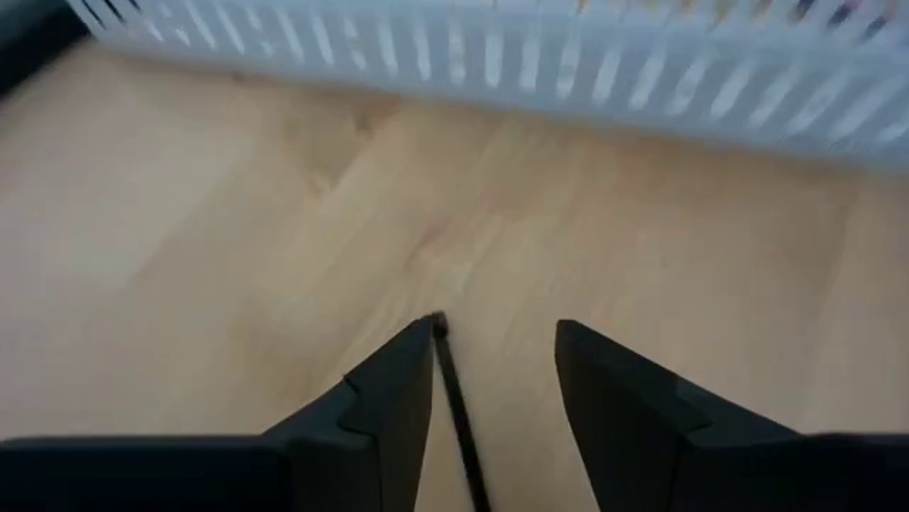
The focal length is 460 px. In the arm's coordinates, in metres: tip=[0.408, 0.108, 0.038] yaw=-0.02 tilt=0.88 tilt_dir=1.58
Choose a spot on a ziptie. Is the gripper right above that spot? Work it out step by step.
Ziptie: at (453, 391)
Where the gripper would land: (494, 384)
Error right in the image ≈ -0.013 m
Error up in the image ≈ -0.002 m
Image right, in the arm's axes = (cos(yaw), sin(yaw)) = (cos(-0.02), sin(-0.02)) = (1.000, -0.020)
Image up, in the arm's axes = (-sin(yaw), cos(yaw)) = (0.020, 1.000)
Move = error right × image right + error up × image up = -0.013 × (1.000, -0.020) + (-0.002) × (0.020, 1.000) = (-0.013, -0.002) m
Target = tip + move = (0.408, 0.108) + (-0.013, -0.002) = (0.395, 0.106) m
Distance to move = √((-0.013)² + (-0.002)²) = 0.013 m
Lined up (within 0.02 m)? 0.013 < 0.02, so yes
